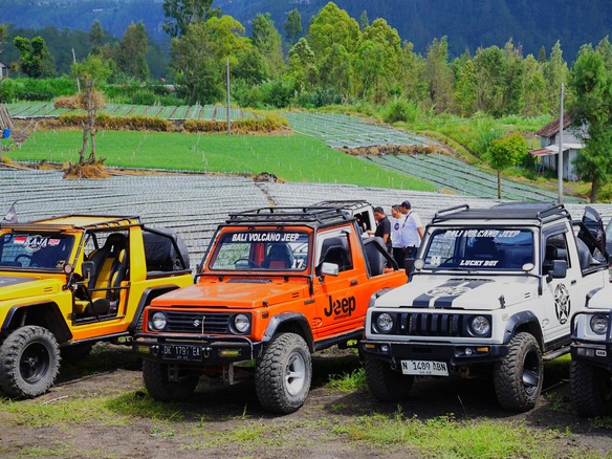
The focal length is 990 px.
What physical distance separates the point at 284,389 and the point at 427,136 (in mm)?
56199

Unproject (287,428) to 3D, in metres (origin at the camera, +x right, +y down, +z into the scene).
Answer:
(-0.18, 1.92, 9.51)

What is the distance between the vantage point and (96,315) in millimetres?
12028

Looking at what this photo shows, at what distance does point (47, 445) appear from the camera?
9.01 metres

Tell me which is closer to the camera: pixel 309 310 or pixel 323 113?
pixel 309 310

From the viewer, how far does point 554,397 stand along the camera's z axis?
10418 millimetres

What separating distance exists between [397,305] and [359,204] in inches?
181

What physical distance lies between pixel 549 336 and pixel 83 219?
6040 mm

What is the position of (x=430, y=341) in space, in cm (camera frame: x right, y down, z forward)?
(121, 109, 963)

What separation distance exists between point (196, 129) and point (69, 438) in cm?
5115

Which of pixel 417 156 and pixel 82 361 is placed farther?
pixel 417 156

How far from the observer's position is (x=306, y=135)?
5963 cm

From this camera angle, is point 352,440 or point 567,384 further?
point 567,384

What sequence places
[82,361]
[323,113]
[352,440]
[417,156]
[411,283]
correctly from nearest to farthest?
1. [352,440]
2. [411,283]
3. [82,361]
4. [417,156]
5. [323,113]

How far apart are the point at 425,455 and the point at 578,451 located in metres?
1.29

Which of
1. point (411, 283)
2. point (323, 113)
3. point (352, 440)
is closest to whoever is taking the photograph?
point (352, 440)

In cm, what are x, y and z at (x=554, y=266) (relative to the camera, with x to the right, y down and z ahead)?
(259, 39, 1028)

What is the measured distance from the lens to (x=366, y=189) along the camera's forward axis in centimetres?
3042

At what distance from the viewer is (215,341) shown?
32.4 ft

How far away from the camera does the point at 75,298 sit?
12.0 metres

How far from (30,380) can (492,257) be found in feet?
17.3

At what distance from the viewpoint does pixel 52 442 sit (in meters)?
9.12

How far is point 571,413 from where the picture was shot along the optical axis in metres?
9.67
